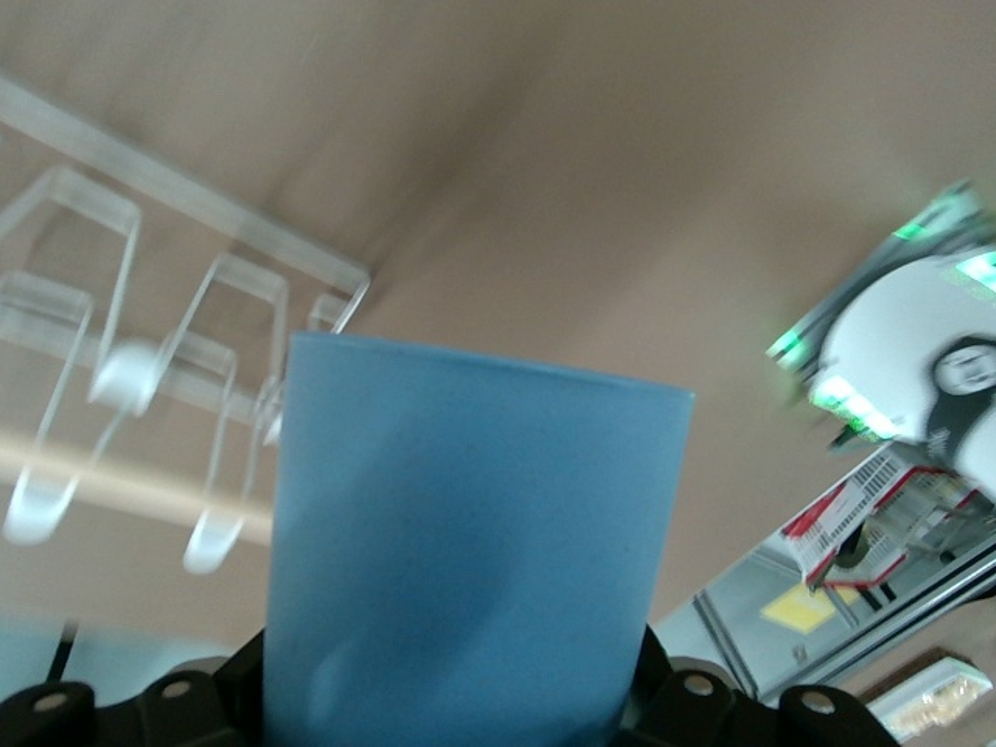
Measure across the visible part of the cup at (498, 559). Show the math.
Real size ≈ 6.5 cm
Edges: (272, 537), (656, 576)
Size in the image = √((656 - 272)² + (576 - 537)²) = 386 px
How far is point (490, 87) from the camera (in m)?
0.35
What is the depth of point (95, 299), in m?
0.37
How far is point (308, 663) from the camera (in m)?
0.09
